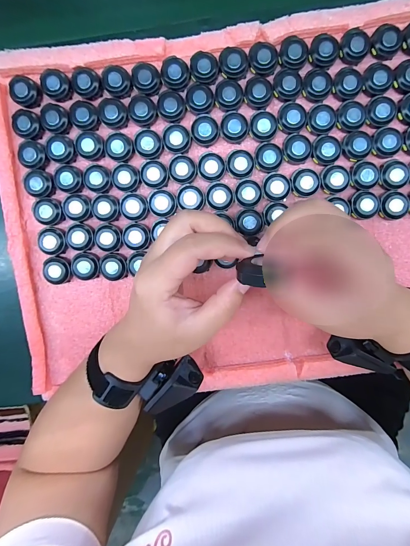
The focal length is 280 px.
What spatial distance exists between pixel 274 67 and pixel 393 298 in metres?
0.247

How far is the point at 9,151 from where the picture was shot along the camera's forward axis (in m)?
0.299

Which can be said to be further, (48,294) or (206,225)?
(48,294)

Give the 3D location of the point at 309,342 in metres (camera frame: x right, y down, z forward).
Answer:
(0.120, 0.075, 0.312)

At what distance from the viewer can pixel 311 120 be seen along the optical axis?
0.258 meters

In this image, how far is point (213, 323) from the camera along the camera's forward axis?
19.0 cm

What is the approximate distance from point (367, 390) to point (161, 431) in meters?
0.347

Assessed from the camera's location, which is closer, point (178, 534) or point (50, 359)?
point (178, 534)

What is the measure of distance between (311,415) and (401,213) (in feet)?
0.869

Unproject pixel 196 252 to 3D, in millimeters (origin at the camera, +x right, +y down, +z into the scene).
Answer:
(-4, -14, 168)

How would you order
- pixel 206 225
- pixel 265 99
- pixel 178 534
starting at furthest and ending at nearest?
pixel 265 99 > pixel 178 534 > pixel 206 225

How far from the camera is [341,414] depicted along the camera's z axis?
37.5 centimetres

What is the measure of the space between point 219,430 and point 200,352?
0.130 m

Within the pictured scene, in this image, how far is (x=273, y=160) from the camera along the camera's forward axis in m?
0.268

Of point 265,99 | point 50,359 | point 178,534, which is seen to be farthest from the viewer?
point 50,359

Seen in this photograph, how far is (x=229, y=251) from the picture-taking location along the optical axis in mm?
176

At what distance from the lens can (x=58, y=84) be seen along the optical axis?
0.278m

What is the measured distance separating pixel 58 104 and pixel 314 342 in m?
0.377

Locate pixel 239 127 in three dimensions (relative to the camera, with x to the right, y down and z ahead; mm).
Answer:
(37, -151, 265)

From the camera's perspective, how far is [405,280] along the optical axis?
0.937 ft

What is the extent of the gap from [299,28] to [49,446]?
0.473 metres

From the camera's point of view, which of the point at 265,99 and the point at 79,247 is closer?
the point at 265,99

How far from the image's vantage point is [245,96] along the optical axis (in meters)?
0.262
